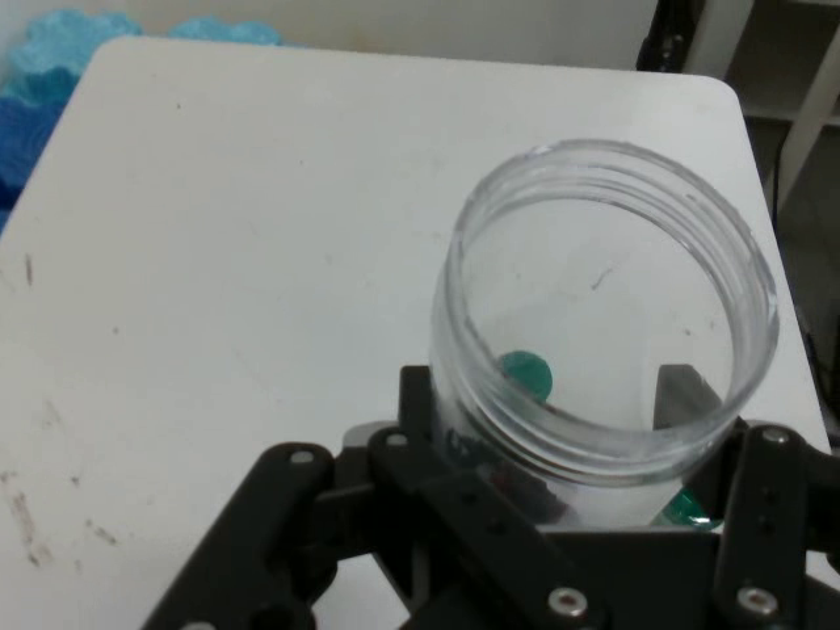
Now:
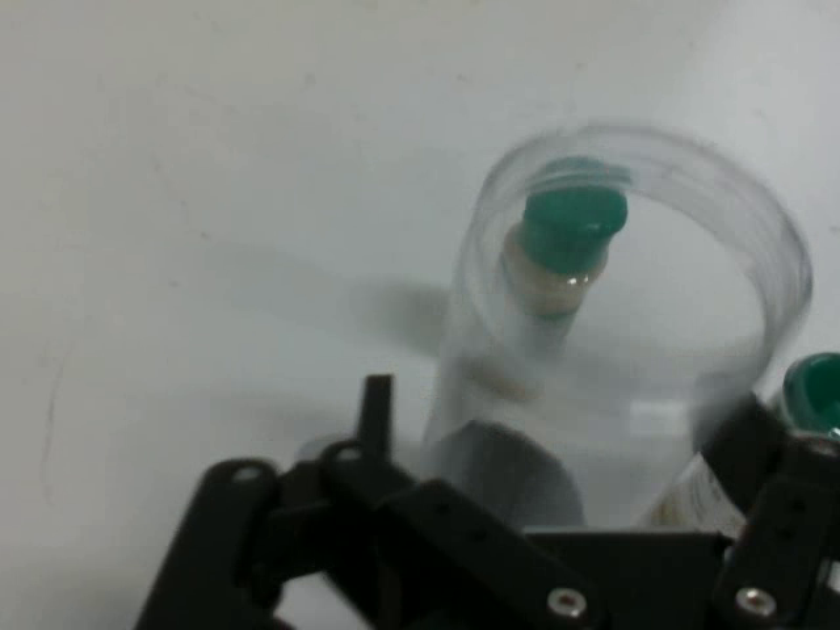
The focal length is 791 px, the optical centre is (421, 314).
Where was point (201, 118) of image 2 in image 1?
[261, 307]
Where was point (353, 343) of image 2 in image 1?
hidden
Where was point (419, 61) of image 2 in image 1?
[405, 228]
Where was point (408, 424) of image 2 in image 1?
hidden
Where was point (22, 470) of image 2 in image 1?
hidden
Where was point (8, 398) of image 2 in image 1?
[181, 540]
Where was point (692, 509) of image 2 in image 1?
hidden
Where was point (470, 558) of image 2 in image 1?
on the gripper
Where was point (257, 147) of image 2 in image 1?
[303, 323]
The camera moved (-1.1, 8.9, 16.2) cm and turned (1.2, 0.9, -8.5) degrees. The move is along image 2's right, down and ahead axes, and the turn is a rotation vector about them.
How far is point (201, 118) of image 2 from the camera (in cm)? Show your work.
Match in image 1: (261, 307)
Lens distortion: small
With the camera's turn undone = (261, 307) rotated by (-1.2, -0.9, 8.5) degrees = (250, 299)
Parallax in y = 299 - 118 = 181 px
Pixels from centre = 299 - 314 = -15 px
Depth = (focal length * move down - pixels from centre * move ahead) / parallax = (791 * 8.9 - (-15) * 16.2) / 181 = (7039.9 - (-243)) / 181 = 7282.9 / 181 = 40.2 cm
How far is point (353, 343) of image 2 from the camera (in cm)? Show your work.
Match in image 1: hidden, so can't triangulate
Estimated depth: about 33.5 cm
